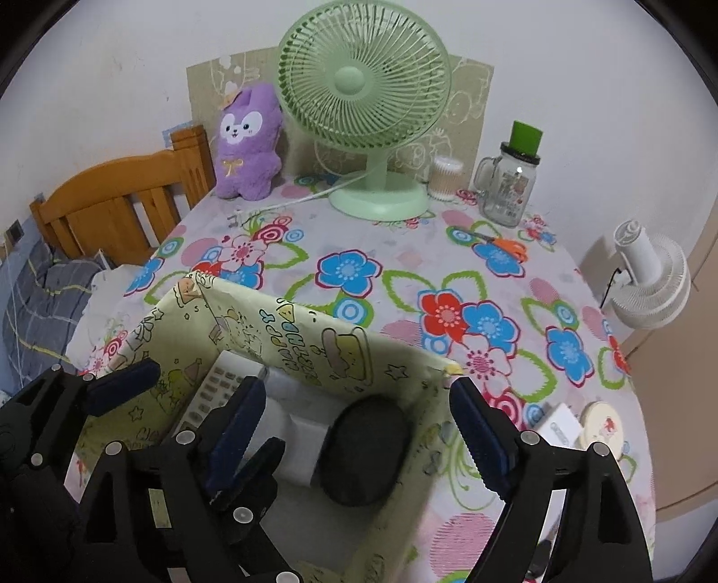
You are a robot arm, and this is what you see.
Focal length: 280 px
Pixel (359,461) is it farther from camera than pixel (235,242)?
no
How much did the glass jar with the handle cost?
The photo can't show what the jar cost.
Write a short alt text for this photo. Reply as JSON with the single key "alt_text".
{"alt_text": "Black robot grippers over an open patterned box on a table with a floral cloth, with a green fan and a purple plush toy behind."}
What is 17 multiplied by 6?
102
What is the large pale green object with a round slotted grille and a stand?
An electric fan
